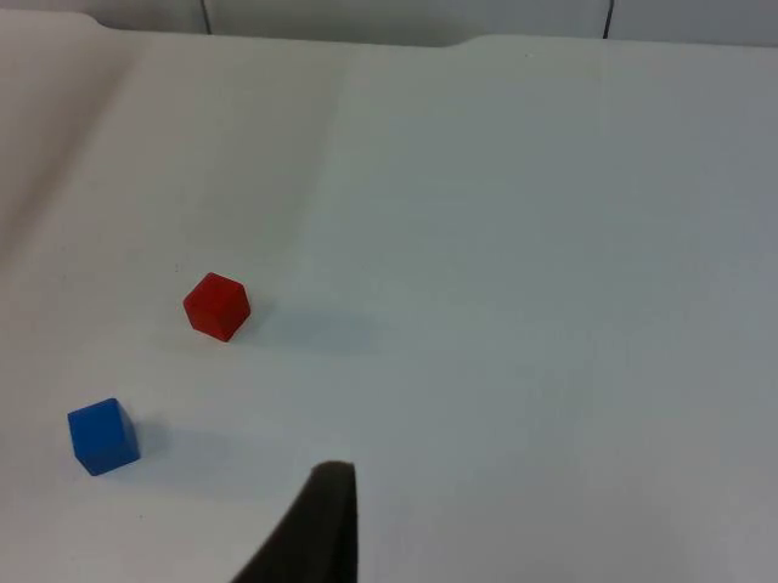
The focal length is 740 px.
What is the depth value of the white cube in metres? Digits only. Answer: No white cube in view
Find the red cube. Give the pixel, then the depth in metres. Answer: x=216, y=307, 0.477 meters
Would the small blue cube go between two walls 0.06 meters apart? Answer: Yes
